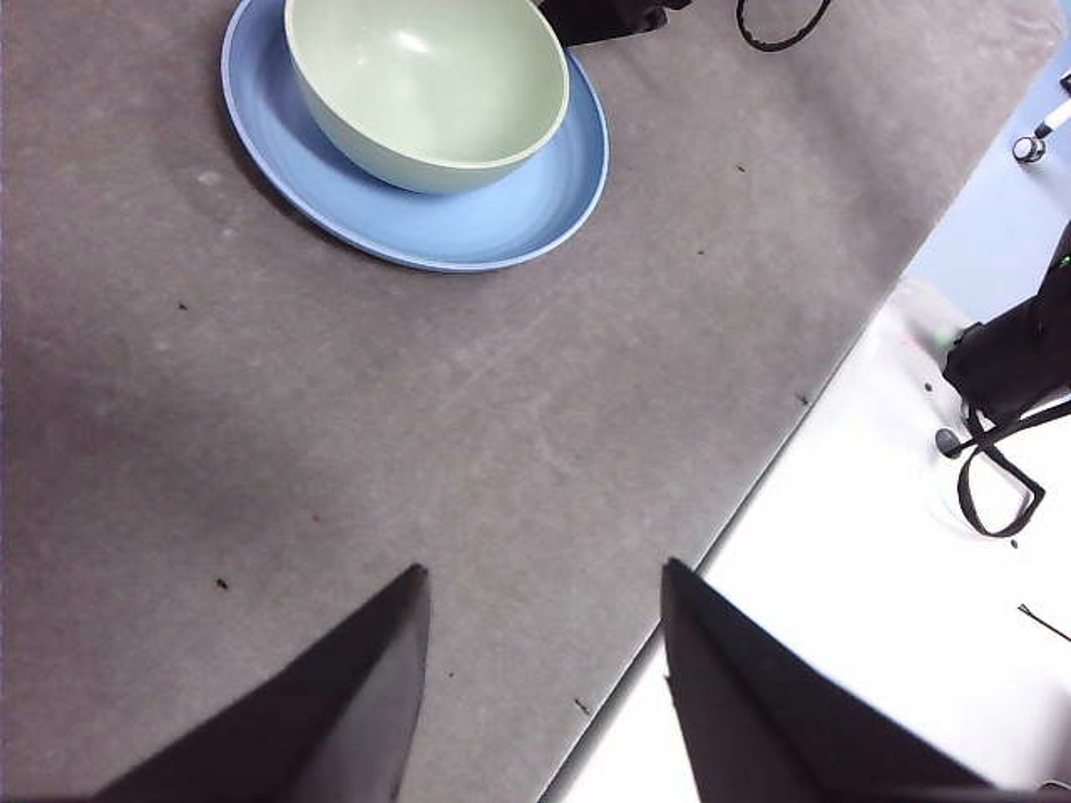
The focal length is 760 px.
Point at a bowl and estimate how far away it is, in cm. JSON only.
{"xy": [437, 92], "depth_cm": 42.7}
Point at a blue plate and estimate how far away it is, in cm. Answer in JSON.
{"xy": [492, 226], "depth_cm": 40.6}
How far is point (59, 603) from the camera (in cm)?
27.9
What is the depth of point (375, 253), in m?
0.358
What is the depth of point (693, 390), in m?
0.421
